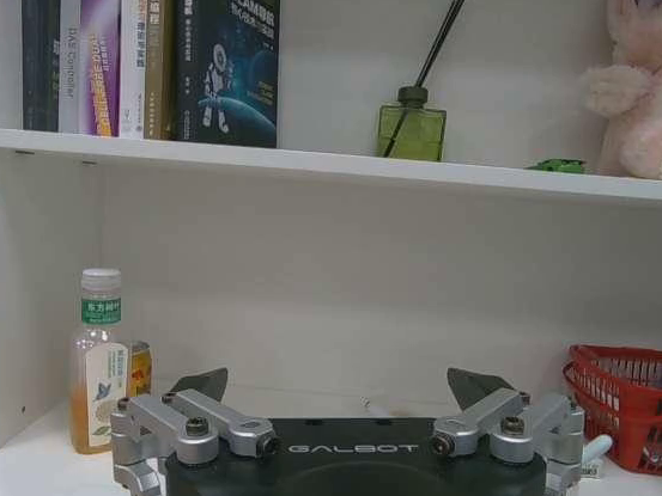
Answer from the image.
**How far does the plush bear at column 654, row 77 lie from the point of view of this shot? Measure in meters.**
~0.599 m.

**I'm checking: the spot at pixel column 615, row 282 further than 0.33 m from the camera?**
Yes.

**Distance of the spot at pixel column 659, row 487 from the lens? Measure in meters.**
~0.547 m.

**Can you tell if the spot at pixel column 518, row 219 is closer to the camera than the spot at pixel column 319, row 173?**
No.

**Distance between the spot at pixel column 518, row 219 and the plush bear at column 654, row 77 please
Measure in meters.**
~0.231 m.

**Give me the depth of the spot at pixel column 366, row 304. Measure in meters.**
~0.712 m.

